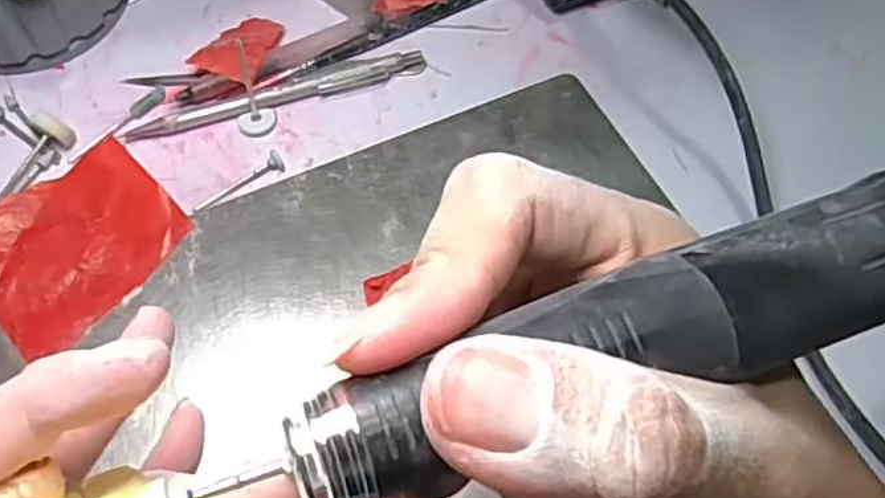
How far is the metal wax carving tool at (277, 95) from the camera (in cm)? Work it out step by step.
Edges: (124, 132), (424, 57)
Actual span across the line of sight: about 14.2 cm
Apparent span = sqrt((424 - 124)^2 + (132 - 57)^2) = 309 px
Focal length: about 750 px
Distance = focal length * actual span / apparent span = 750 * 14.2 / 309 = 34.5 cm
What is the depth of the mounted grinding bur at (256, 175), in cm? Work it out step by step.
Edges: (193, 209), (284, 164)
Actual span across the line of sight: about 4.4 cm
Apparent span = sqrt((284 - 193)^2 + (209 - 164)^2) = 102 px
Distance = focal length * actual span / apparent span = 750 * 4.4 / 102 = 32.4 cm
